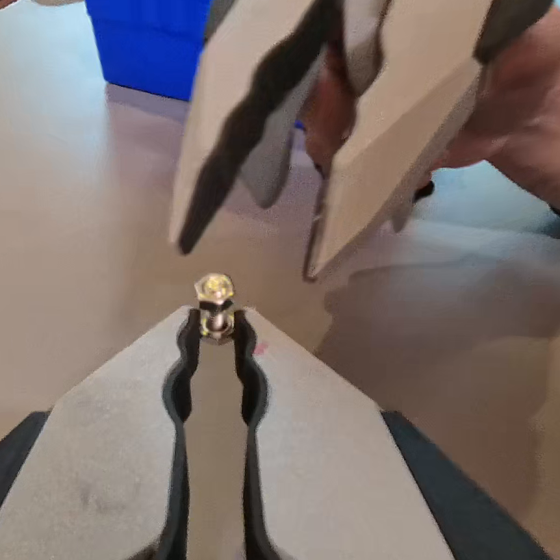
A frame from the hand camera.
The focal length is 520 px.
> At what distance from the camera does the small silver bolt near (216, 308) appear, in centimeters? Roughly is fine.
13 cm
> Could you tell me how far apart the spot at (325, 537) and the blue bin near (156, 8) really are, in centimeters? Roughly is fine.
42 cm
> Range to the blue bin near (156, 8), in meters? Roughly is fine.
0.41 m
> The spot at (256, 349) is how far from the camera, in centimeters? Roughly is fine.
11 cm
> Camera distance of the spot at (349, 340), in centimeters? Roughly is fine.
27 cm
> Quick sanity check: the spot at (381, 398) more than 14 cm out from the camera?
yes
